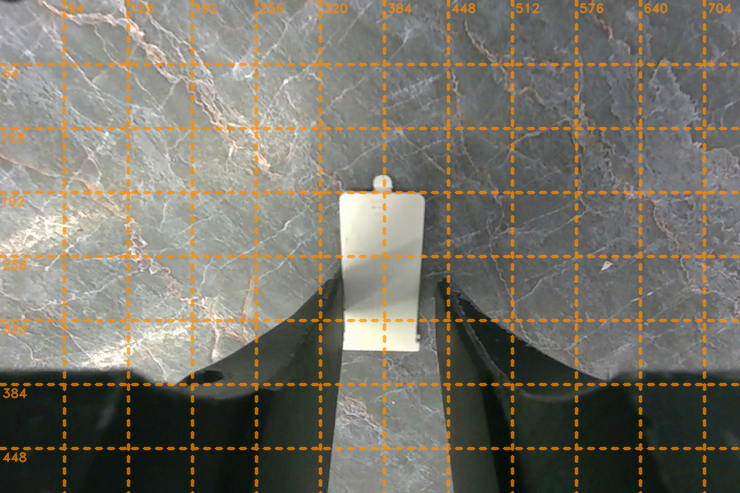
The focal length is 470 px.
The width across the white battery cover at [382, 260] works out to 2.4 cm.
